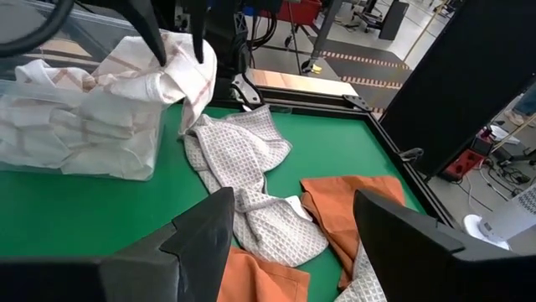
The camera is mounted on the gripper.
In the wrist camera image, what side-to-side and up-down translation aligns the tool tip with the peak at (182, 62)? 4.3 inches left and 1.7 inches up
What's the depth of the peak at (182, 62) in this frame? 11.4 inches
